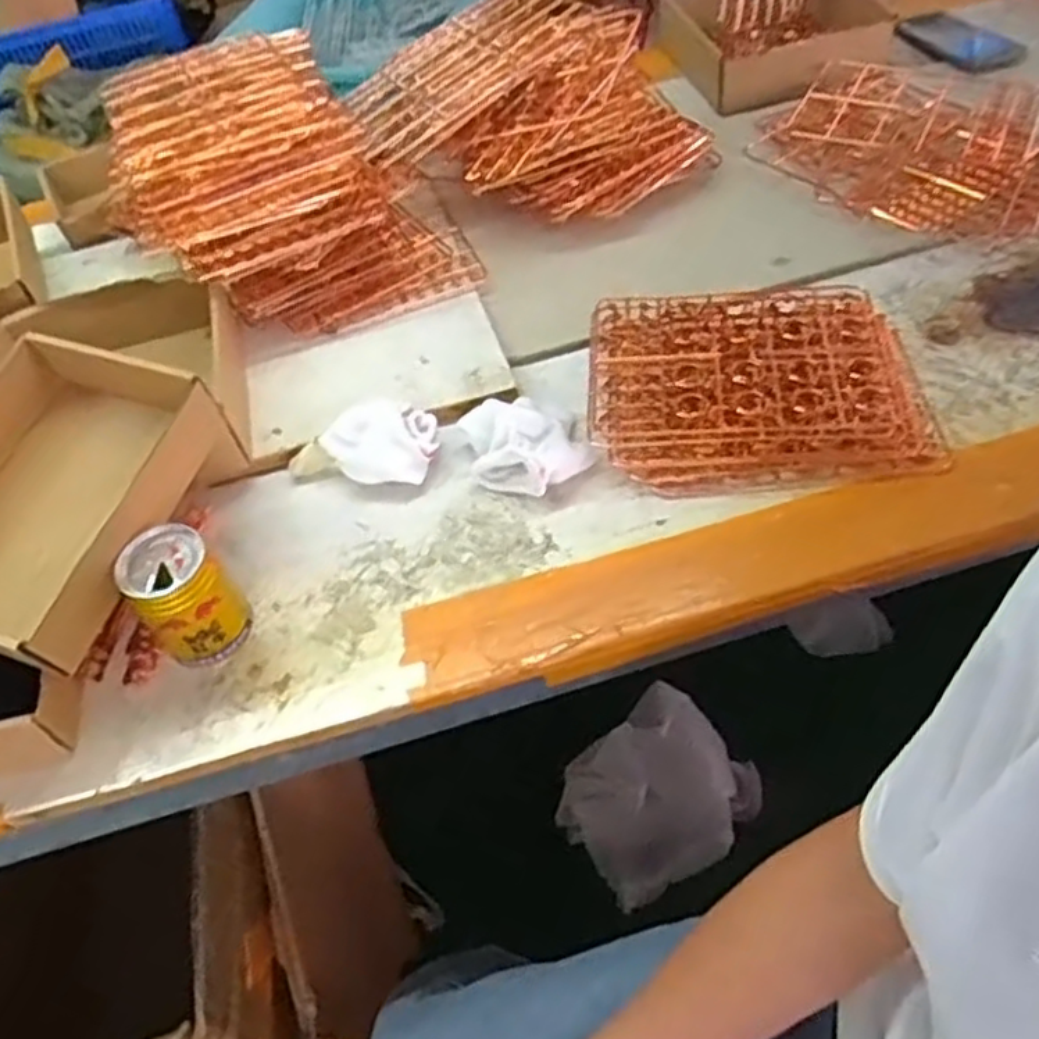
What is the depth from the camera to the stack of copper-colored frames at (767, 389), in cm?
71.9
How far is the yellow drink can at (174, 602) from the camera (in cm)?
61.4
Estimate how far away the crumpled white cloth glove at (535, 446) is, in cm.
70.7
